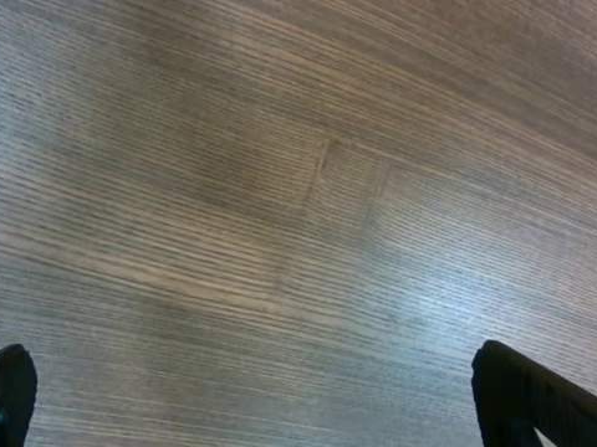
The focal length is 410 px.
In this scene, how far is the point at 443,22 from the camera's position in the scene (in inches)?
8.80

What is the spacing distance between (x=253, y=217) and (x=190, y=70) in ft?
0.244

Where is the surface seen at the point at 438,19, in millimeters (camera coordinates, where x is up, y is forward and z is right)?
(110, 222, 74)

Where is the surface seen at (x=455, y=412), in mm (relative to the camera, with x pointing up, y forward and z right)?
(-113, 248, 93)

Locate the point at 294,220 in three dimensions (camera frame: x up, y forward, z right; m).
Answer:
(0.002, 0.204, -0.003)

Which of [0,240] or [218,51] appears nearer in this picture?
[0,240]

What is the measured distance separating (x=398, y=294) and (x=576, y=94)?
0.166 m

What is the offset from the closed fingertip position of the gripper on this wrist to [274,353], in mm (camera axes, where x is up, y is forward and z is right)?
(-33, 111, -3)

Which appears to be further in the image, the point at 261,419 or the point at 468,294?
the point at 468,294

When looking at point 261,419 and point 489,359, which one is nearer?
point 489,359

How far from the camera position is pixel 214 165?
0.618 feet

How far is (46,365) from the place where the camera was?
0.558ft

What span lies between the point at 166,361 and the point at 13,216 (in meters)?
0.094

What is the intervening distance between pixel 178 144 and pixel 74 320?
9.3 centimetres

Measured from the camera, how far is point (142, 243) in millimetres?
180

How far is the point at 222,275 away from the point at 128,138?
0.251 ft

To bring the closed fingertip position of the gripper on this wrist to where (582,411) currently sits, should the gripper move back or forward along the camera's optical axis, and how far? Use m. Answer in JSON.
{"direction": "back", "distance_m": 0.028}

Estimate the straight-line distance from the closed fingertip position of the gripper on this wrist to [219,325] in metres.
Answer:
0.106

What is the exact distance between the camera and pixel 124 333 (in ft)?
0.592

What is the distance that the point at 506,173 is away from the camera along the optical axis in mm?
246

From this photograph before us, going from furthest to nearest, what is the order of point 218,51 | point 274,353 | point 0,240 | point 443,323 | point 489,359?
point 443,323 → point 274,353 → point 218,51 → point 0,240 → point 489,359

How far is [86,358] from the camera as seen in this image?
0.176 metres

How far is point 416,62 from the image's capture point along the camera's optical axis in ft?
0.721

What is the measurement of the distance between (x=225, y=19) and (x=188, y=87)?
0.037 metres

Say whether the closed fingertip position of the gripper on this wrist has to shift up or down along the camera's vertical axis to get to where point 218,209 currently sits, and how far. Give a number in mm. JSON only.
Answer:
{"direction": "up", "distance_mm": 41}

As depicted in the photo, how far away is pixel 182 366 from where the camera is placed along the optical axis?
0.626ft

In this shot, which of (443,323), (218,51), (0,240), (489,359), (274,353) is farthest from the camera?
(443,323)
